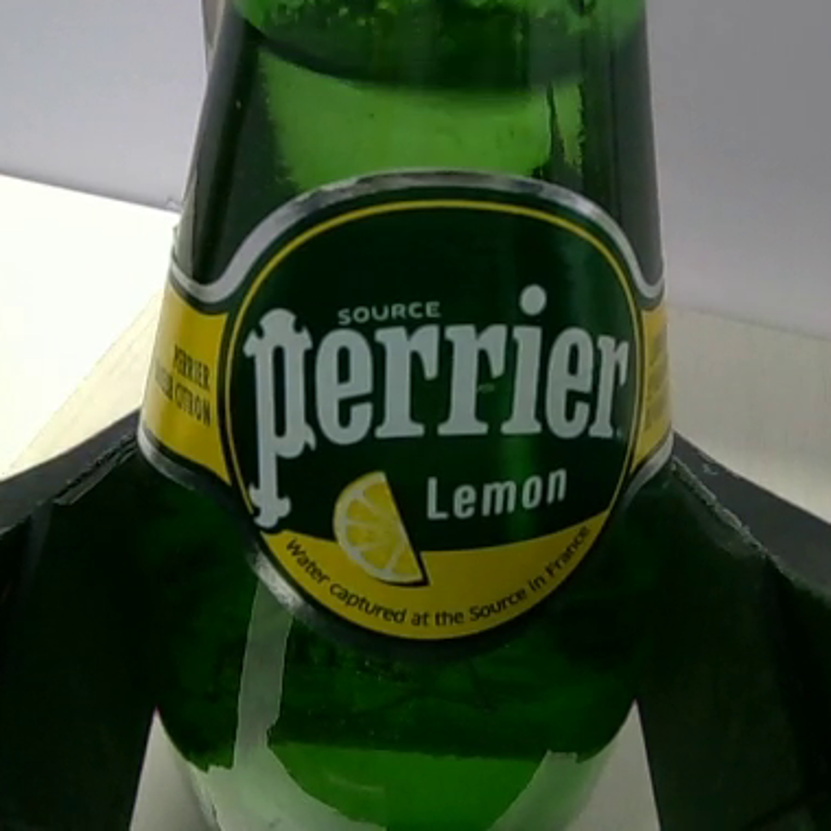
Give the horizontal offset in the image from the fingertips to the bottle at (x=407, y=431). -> 0.3 centimeters to the right
